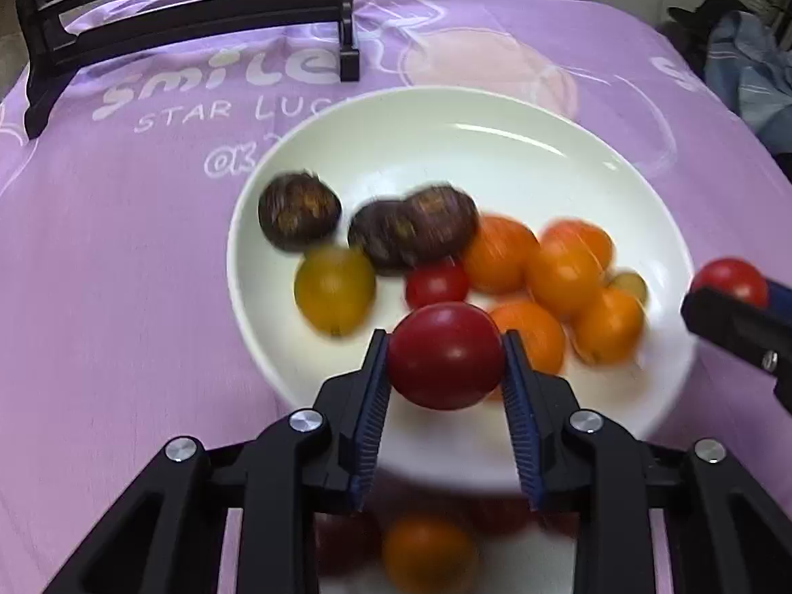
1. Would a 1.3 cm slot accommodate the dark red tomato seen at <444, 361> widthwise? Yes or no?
no
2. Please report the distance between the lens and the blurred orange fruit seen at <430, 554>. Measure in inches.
5
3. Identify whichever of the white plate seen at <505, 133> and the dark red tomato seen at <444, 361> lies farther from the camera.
white plate
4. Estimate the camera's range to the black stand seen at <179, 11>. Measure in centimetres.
30
